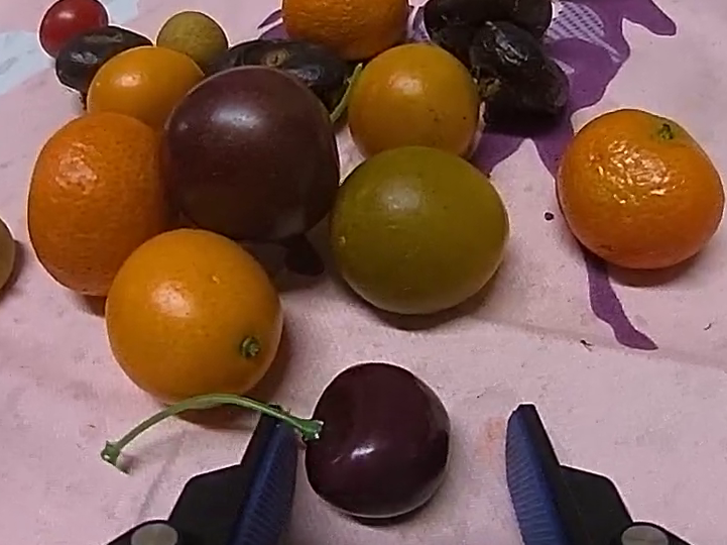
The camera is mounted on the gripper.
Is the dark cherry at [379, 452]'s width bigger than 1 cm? Yes
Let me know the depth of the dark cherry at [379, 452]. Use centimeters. ~10.5 cm
